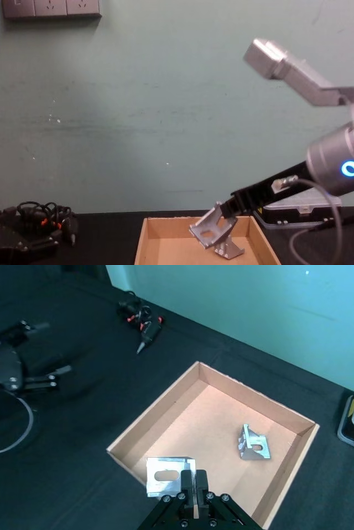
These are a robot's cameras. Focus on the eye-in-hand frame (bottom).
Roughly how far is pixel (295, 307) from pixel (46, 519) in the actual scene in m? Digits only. 0.712
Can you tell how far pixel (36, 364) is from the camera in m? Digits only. 0.431
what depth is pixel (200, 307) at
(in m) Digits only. 0.821
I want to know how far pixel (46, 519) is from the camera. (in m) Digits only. 0.268
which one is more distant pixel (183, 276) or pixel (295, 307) pixel (183, 276)
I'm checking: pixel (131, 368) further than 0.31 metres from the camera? Yep.
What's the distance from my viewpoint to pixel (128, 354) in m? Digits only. 0.440
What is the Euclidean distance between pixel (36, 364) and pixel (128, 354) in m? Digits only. 0.184
